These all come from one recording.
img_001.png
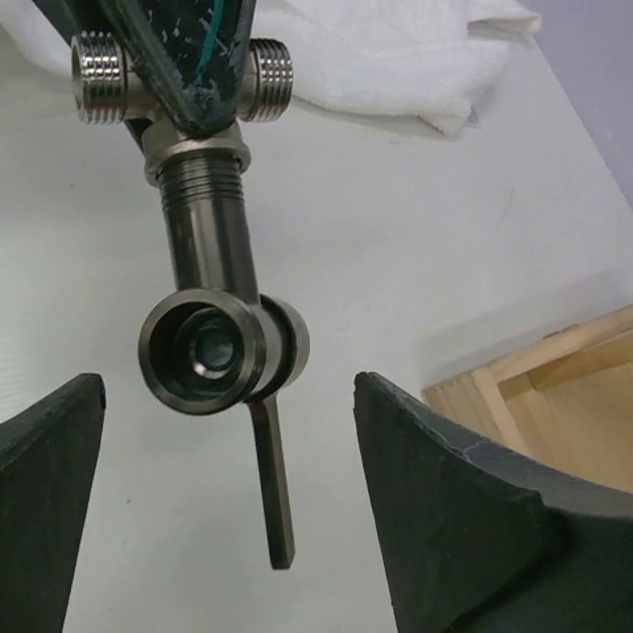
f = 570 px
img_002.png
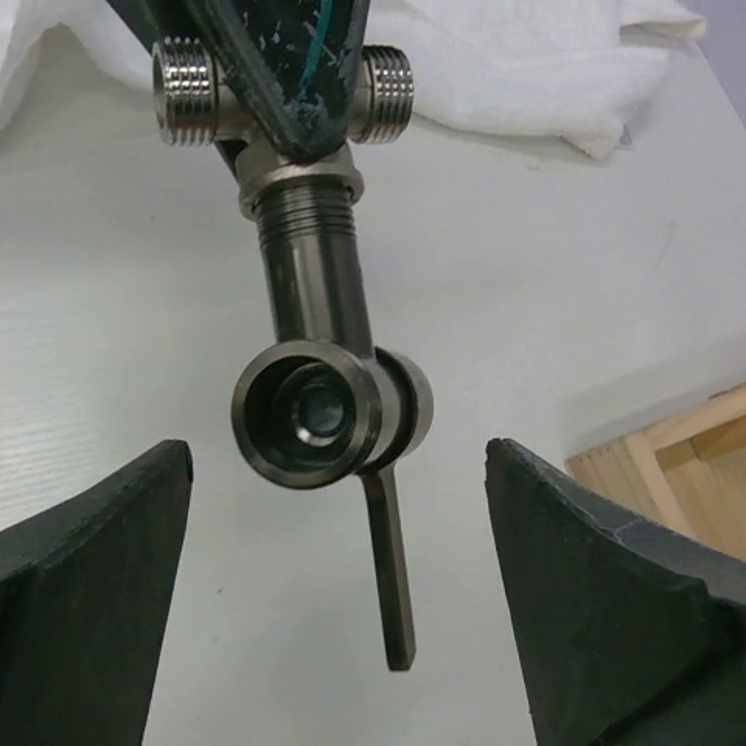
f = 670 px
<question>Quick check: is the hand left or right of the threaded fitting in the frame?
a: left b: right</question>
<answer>b</answer>
